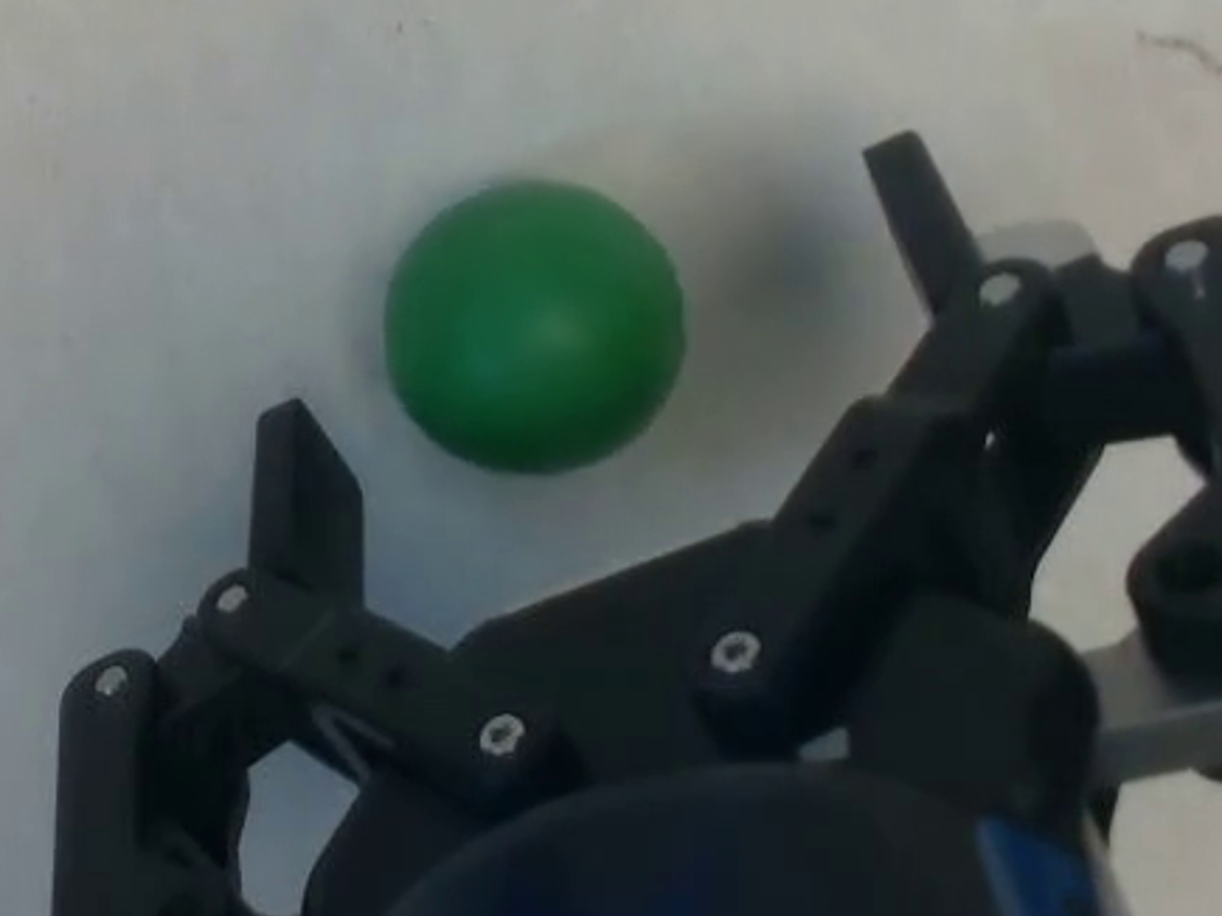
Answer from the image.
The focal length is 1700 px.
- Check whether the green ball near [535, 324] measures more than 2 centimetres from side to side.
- yes
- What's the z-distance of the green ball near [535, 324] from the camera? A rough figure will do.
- Roughly 0.23 metres.
